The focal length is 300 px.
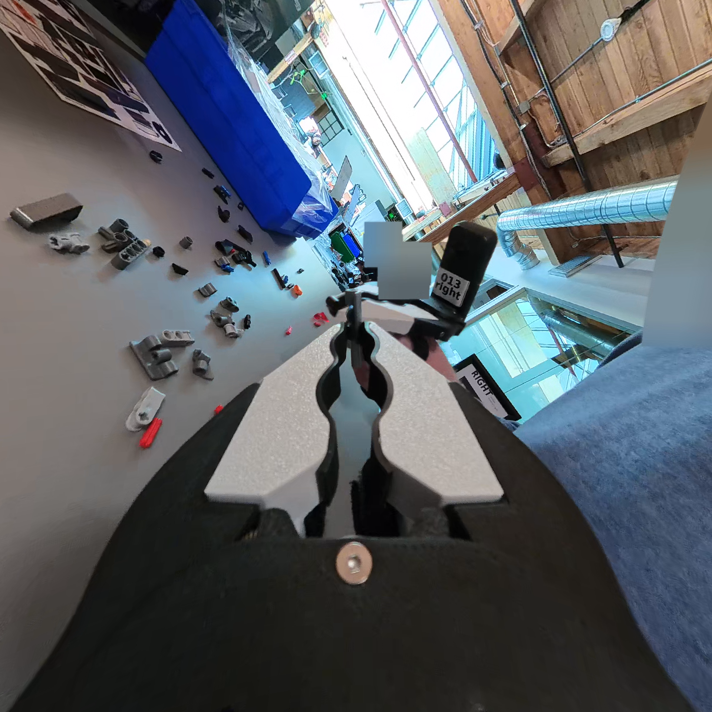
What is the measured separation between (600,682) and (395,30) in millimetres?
6552

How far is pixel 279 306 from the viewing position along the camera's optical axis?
0.358m

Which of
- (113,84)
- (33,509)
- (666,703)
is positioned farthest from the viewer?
(113,84)

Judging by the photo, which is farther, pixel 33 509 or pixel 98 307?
pixel 98 307

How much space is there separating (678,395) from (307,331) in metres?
0.352

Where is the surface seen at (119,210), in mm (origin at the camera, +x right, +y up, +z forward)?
(-167, 103, 212)

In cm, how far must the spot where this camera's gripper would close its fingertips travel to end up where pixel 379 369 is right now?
5.5

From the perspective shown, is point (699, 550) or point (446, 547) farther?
point (699, 550)

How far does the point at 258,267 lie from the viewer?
36.9cm

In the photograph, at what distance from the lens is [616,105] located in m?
2.664

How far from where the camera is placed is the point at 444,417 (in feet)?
0.269

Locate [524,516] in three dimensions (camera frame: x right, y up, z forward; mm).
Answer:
(33, -32, 59)

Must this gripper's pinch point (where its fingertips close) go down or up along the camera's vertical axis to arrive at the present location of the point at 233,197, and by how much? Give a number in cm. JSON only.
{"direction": "up", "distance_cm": 21.1}

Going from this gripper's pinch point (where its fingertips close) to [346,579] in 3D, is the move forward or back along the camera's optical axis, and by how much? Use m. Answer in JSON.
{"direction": "back", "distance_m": 0.102}

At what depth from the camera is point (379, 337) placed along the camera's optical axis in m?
0.118

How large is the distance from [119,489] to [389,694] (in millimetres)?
133

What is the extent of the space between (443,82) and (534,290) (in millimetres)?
3551

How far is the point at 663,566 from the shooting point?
161mm

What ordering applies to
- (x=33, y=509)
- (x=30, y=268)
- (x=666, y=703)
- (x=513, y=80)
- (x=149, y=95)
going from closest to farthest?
(x=666, y=703) → (x=33, y=509) → (x=30, y=268) → (x=149, y=95) → (x=513, y=80)

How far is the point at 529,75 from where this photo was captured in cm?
326.2

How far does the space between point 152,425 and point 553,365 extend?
4.661 meters

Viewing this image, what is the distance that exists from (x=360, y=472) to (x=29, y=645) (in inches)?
9.67

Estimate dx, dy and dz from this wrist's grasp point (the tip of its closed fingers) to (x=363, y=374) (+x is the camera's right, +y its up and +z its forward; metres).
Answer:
(0.008, -0.035, 0.162)

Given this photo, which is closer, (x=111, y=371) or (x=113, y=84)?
(x=111, y=371)

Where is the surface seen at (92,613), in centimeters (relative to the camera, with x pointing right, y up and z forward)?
(-4.1, -4.0, 4.7)

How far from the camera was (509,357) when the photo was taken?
434.7 centimetres

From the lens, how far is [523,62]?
126.93 inches
